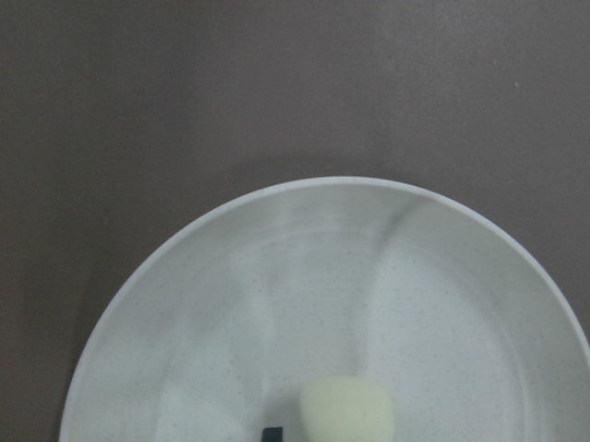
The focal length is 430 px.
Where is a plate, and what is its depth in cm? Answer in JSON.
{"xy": [322, 249], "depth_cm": 17.7}
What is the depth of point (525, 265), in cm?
16.4
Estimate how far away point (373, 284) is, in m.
0.180
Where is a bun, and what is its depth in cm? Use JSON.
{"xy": [348, 412], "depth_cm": 17.5}
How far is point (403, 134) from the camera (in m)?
0.192
